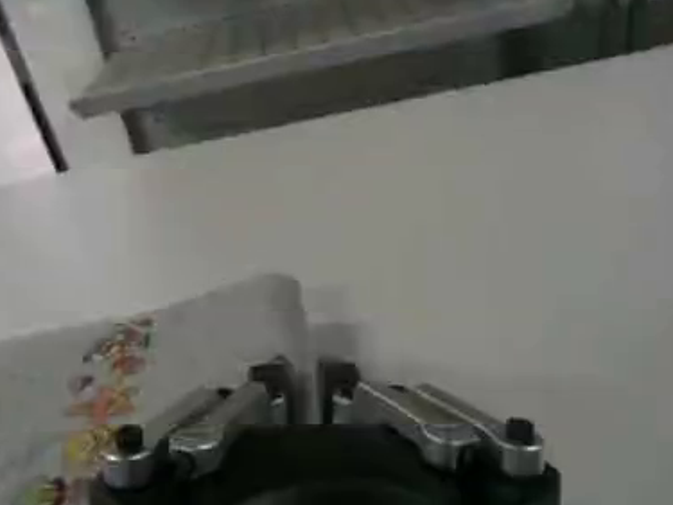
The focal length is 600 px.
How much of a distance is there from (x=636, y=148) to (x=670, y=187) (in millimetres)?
57

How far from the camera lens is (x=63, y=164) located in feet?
3.290

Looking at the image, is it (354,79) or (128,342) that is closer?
(128,342)

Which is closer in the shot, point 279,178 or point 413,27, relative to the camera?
point 279,178

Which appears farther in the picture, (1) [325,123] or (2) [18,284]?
(1) [325,123]

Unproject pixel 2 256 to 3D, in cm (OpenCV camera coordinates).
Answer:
(-25.3, 0.3, 43.0)

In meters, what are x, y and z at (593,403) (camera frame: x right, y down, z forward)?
(0.099, 0.058, 0.237)

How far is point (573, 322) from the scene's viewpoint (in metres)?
0.277

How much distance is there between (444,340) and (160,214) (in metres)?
0.256

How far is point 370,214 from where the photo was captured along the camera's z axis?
1.273 feet

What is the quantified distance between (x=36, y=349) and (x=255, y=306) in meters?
0.107

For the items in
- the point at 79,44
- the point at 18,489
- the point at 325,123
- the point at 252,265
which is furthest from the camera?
the point at 79,44

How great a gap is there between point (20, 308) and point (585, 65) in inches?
20.03

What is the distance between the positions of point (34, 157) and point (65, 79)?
0.433 m

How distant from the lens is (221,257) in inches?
14.76

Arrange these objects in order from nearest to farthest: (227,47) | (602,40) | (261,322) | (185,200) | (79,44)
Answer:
1. (261,322)
2. (185,200)
3. (602,40)
4. (227,47)
5. (79,44)

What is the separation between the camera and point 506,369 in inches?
10.21

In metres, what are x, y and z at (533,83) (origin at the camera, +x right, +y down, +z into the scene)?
(0.173, -0.148, 0.536)

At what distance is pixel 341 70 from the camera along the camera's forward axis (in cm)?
139.8

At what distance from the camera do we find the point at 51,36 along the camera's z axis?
4.483 ft

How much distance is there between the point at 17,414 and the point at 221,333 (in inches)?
3.48

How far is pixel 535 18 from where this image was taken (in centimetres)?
104.3

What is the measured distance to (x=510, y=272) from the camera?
315mm
